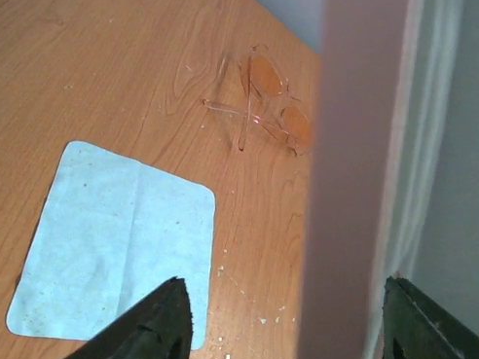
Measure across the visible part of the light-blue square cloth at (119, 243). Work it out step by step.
True span ~ 13.4 cm
Endpoints: (34, 237), (211, 250)
Span in the image = sqrt((211 - 34)**2 + (250 - 237)**2) = 177 px
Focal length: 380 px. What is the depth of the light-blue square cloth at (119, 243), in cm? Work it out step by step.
Depth = focal length * true span / span in the image = 380 * 13.4 / 177 = 28.8 cm
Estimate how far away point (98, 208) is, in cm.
28.2
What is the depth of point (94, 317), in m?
0.25
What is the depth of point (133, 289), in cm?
27.3
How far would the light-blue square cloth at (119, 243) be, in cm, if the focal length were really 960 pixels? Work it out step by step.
Depth = focal length * true span / span in the image = 960 * 13.4 / 177 = 72.7 cm
